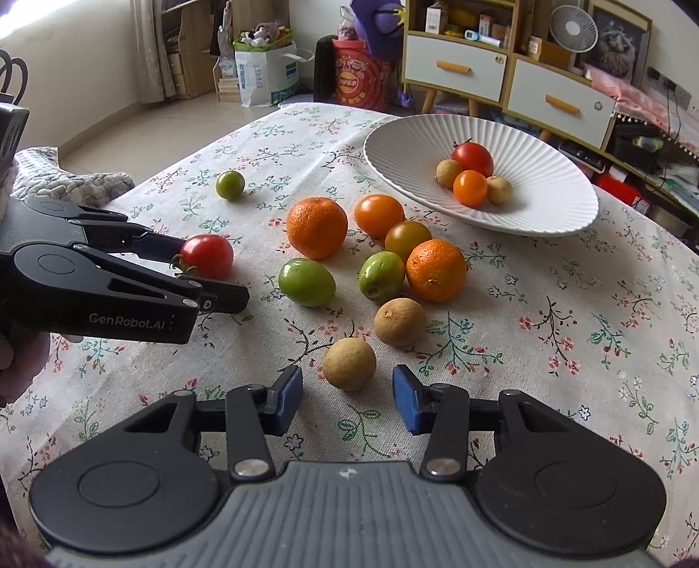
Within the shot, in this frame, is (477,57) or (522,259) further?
(477,57)

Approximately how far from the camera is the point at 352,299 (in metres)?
0.203

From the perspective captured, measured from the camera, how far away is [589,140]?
2.531 ft

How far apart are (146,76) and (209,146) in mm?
2023

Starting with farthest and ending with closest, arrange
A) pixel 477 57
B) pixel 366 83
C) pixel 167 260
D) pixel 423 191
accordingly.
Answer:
pixel 366 83 > pixel 477 57 > pixel 423 191 > pixel 167 260

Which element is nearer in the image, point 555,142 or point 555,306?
point 555,306

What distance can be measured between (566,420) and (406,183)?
8.26 inches

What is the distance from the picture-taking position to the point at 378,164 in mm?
239

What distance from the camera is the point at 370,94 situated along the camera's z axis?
1189mm

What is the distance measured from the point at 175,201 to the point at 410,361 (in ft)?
0.873

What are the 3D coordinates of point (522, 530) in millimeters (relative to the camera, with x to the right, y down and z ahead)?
(28, 37, 36)

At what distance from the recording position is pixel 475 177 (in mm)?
235

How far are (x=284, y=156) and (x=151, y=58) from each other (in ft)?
6.791

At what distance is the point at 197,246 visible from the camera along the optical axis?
0.195 m

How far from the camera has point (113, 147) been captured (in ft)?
4.222

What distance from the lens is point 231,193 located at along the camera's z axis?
272 mm

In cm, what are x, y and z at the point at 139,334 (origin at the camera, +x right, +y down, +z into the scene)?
(-8.4, 1.5, 11.2)

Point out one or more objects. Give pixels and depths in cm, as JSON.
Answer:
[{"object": "tan round longan", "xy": [350, 364], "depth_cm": 15.2}]
